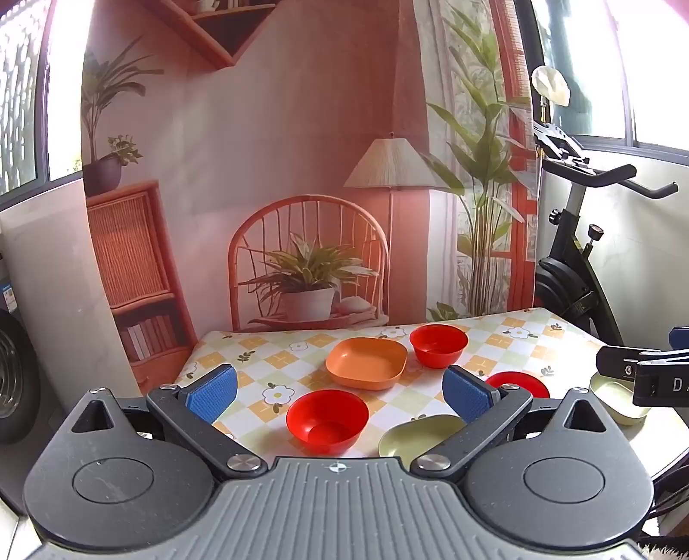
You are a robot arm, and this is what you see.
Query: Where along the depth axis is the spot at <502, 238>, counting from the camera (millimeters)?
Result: about 864mm
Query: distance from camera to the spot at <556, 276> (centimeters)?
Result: about 91.1cm
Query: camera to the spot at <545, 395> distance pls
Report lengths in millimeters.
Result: about 412mm
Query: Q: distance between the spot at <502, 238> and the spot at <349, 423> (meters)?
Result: about 0.718m
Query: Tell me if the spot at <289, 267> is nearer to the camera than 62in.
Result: yes
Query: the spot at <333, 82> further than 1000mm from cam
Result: no
